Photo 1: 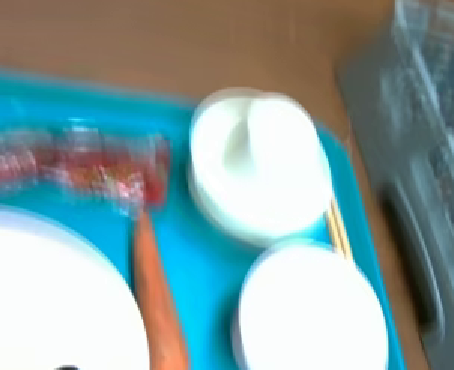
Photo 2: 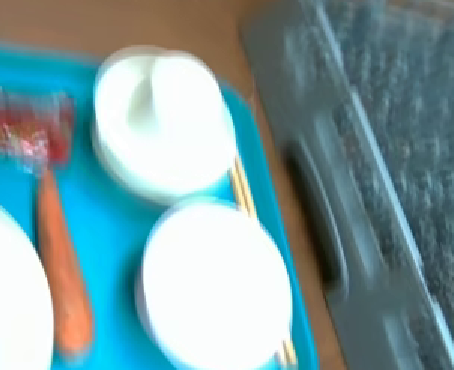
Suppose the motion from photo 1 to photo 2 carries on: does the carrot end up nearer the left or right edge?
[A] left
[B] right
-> A
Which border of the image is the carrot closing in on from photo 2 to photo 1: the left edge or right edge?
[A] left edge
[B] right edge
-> B
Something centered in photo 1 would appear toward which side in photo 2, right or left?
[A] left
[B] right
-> A
